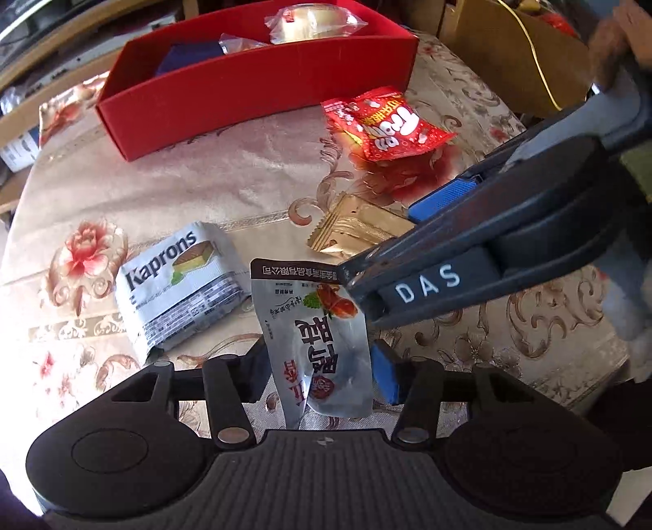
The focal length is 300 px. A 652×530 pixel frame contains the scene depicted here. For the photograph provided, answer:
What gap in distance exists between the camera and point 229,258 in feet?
0.563

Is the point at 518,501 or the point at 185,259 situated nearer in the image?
the point at 518,501

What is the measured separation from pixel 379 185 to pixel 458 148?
0.308ft

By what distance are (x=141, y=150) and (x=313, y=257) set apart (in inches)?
7.21

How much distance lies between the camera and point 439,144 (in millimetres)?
202

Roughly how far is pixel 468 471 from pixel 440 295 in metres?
0.044

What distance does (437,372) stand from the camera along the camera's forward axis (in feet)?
0.299

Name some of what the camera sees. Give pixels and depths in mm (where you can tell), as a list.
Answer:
- silver pouch (327, 346): 141 mm
- tablecloth (203, 183): 207 mm
- yellow cable (540, 71)
- cardboard box (512, 57): 367 mm

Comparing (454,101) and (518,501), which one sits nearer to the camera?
(518,501)

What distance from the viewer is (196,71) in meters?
0.174

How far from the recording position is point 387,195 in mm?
208

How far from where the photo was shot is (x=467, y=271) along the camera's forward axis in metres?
0.066

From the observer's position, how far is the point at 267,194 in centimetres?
20.4

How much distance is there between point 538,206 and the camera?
1.86 inches

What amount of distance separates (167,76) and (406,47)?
203 mm

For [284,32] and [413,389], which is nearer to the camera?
[413,389]

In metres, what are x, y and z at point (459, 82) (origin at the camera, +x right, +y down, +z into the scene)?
(0.162, -0.232, 0.287)

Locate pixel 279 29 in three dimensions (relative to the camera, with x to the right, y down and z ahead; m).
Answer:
(-0.043, -0.231, 0.215)
